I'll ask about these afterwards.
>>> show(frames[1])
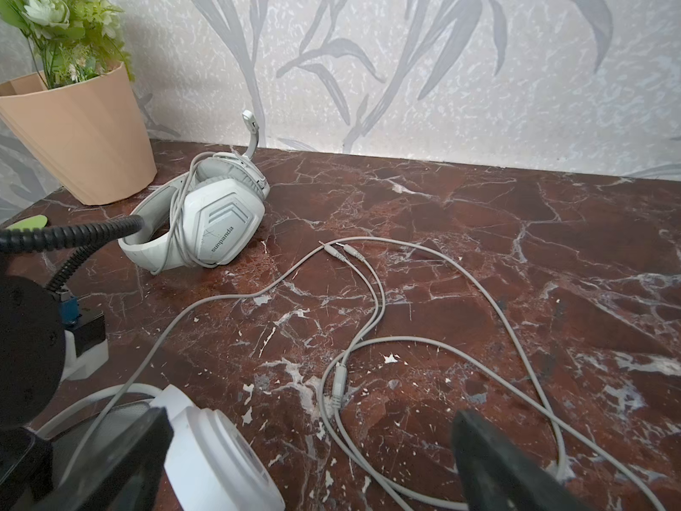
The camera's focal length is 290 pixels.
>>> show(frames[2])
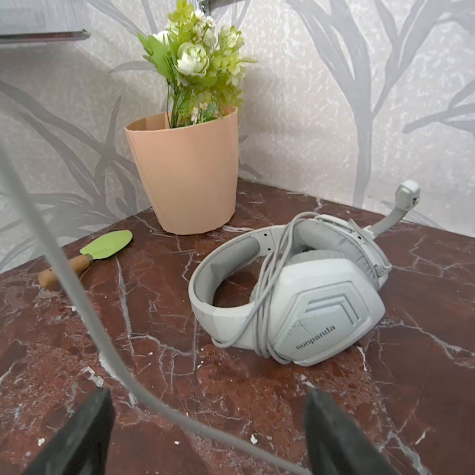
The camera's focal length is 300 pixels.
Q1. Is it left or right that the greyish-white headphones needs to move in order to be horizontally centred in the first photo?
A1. right

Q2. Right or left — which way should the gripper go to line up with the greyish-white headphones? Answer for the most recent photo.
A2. right

